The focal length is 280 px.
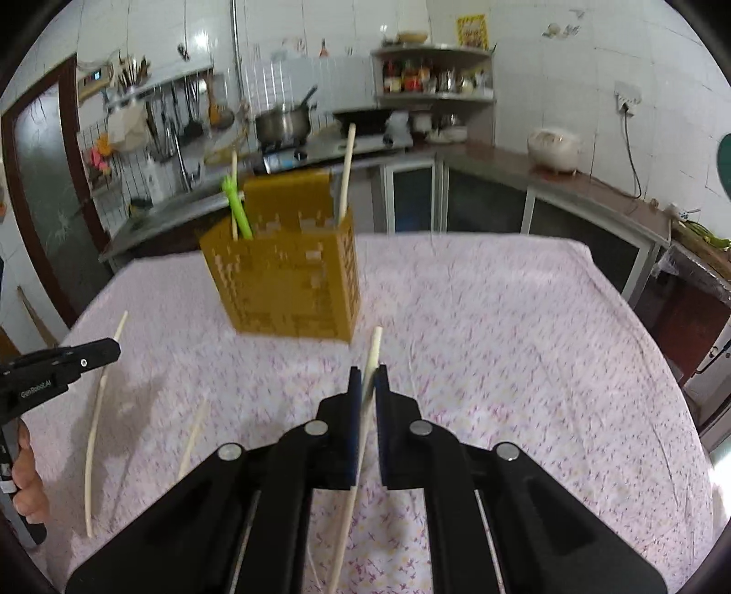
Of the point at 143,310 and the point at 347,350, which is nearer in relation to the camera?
the point at 347,350

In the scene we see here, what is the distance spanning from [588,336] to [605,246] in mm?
738

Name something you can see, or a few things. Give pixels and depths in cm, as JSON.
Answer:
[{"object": "tabletop", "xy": [526, 329], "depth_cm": 29.4}, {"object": "yellow perforated utensil holder", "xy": [291, 289], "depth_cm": 27.3}, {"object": "faint pale stick", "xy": [194, 436], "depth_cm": 21.5}]

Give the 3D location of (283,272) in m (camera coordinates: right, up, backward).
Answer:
(-0.080, 0.027, -0.261)

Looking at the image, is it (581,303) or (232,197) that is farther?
(581,303)

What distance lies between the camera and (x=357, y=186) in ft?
3.870

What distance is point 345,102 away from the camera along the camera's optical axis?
4.549 feet

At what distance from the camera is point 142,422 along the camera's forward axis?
0.218 metres

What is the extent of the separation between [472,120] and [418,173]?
75.3 centimetres

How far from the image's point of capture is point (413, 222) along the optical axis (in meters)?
1.385

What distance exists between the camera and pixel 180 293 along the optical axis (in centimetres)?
40.4

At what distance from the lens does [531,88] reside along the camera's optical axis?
1.012 m

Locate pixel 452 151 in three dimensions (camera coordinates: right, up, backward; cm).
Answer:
(43.0, 74.1, -121.6)

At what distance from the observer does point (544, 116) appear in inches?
41.46

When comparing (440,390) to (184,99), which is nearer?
(440,390)

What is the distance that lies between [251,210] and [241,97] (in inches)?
50.81

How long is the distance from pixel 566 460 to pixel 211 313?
0.451 meters

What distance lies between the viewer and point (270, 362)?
288mm
